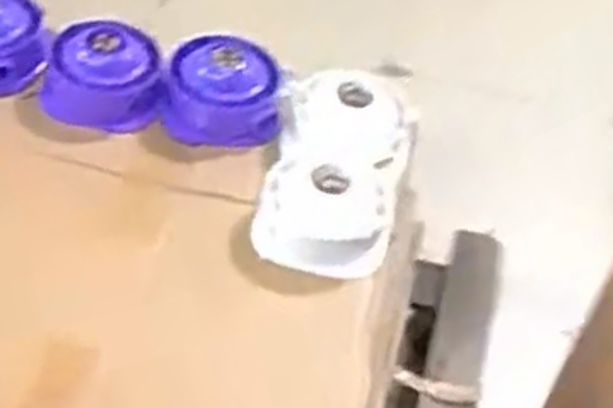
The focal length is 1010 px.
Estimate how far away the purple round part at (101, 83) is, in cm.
116.5
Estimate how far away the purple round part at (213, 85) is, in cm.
114.4
